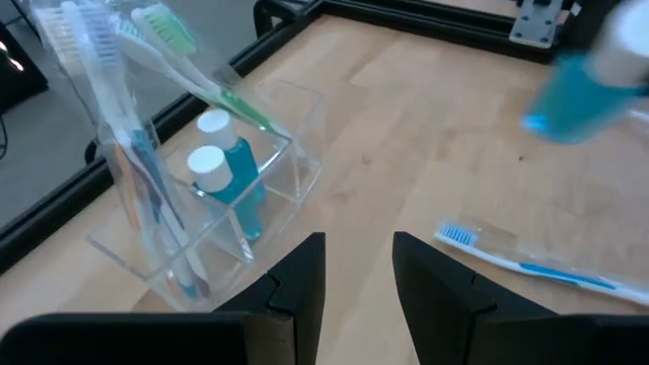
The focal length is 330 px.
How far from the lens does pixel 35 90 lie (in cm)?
183.2

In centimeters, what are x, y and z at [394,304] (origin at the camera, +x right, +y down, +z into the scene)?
(4.8, 8.4, 23.2)

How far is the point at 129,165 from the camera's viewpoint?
0.578 feet

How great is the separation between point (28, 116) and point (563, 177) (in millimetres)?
2319

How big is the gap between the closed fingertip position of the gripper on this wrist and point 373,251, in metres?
0.155

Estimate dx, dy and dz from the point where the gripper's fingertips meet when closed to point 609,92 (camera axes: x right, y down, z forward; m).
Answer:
(0.092, -0.053, 0.007)

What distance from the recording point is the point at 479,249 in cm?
25.6

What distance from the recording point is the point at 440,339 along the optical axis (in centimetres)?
7.2

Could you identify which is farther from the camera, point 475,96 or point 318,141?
point 475,96

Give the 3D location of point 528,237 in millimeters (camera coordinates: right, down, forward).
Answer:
(162, 42, 262)

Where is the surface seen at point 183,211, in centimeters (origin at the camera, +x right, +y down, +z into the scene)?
(-8.7, 1.5, 19.7)

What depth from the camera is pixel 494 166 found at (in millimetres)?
311

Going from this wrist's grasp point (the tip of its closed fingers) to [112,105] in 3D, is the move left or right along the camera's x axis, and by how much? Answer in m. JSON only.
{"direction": "left", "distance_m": 0.117}

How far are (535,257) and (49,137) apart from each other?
207.7 centimetres

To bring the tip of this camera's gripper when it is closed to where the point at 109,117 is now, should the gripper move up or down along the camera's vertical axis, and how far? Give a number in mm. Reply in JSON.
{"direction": "up", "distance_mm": 53}

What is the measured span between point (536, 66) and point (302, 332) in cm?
47.6

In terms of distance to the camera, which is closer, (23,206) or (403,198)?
(403,198)

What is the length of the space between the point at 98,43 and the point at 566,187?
1.174 ft

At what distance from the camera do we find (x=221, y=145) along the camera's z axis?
0.223m

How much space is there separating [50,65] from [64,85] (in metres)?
0.270

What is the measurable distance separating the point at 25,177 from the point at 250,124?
5.775 ft

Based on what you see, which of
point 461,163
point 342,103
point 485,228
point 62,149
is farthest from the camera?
point 62,149

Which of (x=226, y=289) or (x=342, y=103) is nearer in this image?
(x=226, y=289)

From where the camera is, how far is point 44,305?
0.240 metres

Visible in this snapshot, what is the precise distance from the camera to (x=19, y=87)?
1.763 metres

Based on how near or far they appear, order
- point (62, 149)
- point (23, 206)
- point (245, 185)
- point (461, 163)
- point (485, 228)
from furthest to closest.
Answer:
point (62, 149) > point (23, 206) > point (461, 163) > point (485, 228) > point (245, 185)

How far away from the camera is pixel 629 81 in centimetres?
11.0
